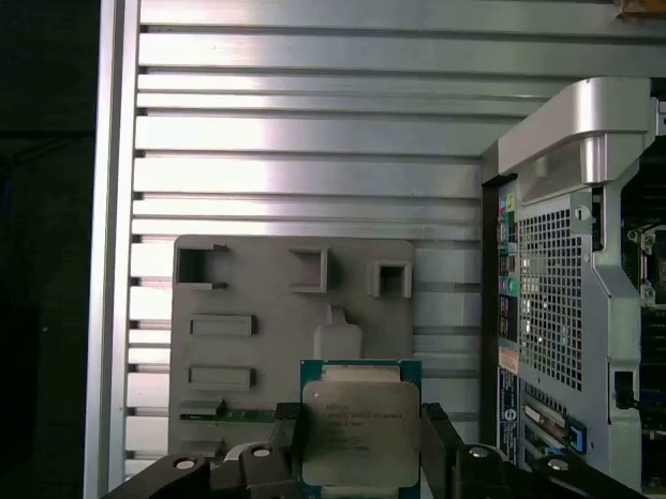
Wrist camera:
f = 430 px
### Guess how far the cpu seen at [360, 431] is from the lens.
I'd say 6.0 inches.

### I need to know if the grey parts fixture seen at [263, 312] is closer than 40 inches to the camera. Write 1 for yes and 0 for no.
1

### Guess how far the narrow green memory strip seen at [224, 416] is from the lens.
The camera is 14.4 inches from the narrow green memory strip seen at [224, 416].

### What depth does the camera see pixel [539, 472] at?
Depth: 4.2 inches.

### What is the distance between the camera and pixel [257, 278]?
Maybe 15.2 inches.

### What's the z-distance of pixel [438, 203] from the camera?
Close to 15.6 inches.

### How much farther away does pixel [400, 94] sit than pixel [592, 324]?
Approximately 6.4 inches.

